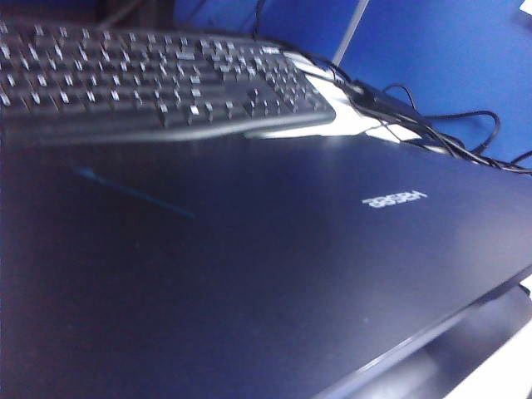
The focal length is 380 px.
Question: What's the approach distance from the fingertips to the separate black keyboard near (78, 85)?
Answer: 24.3 centimeters.

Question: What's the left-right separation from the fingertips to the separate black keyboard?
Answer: Left by 14.8 centimeters.

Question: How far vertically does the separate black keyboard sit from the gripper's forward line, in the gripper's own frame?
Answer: Up by 1.3 centimeters.

